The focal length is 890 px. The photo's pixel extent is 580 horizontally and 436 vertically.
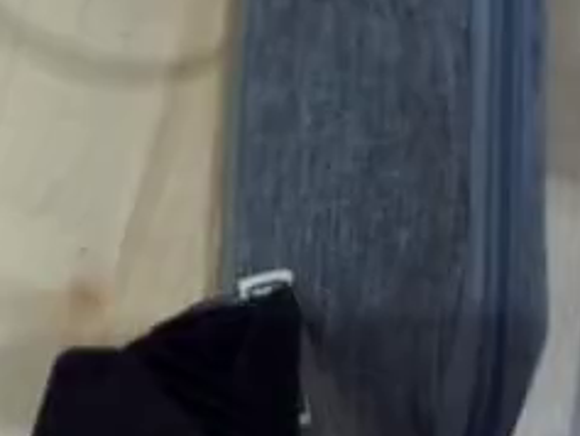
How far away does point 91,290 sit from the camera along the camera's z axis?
258 millimetres

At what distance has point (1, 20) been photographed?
0.278 metres

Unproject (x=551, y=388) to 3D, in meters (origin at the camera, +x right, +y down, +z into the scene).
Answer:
(0.079, 0.051, 0.265)

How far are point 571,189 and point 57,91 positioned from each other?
0.163 meters

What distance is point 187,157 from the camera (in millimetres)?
272

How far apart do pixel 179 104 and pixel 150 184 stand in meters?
0.028

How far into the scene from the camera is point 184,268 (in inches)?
10.34

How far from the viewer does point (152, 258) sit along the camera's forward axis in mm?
263

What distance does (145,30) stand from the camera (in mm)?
282

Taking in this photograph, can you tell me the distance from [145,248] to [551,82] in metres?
0.143

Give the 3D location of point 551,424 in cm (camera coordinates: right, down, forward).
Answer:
(7.8, 6.2, 26.2)

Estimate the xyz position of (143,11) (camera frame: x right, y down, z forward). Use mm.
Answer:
(-46, -65, 284)

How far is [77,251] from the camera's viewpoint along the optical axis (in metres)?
0.261

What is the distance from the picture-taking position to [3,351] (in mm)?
250

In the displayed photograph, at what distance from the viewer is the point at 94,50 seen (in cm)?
27.8
